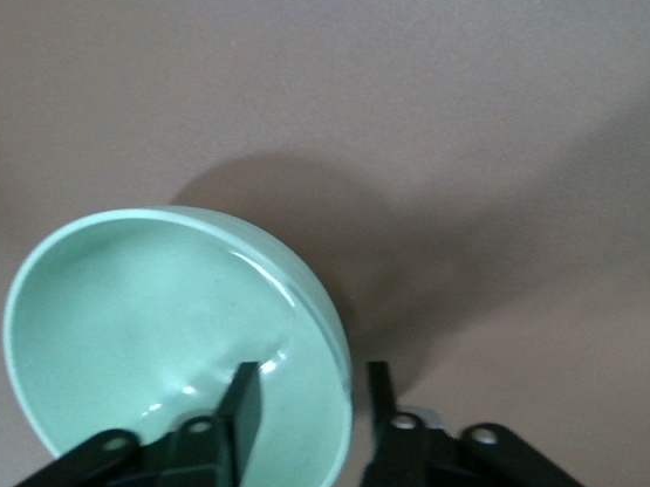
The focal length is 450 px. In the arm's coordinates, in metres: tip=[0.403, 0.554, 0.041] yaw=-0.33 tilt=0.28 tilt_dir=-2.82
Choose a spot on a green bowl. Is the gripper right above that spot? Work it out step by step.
Green bowl: pixel (136, 309)
Going straight down, the gripper lands at: (323, 362)
Gap right in the image ≈ -0.077 m
Gap up in the image ≈ 0.017 m
Image right, in the arm's axes = (cos(yaw), sin(yaw)) = (cos(-0.33), sin(-0.33)) = (0.946, -0.324)
Image up, in the arm's axes = (-sin(yaw), cos(yaw)) = (0.324, 0.946)
Move = gap right * image right + gap up * image up = -0.077 * (0.946, -0.324) + 0.017 * (0.324, 0.946) = (-0.067, 0.041) m
New position = tip + move = (0.403, 0.554) + (-0.067, 0.041) = (0.336, 0.595) m
Length of the move = sqrt((-0.067)^2 + 0.041^2) = 0.079 m
Lined up (within 0.02 m)? 0.079 >= 0.02, so no
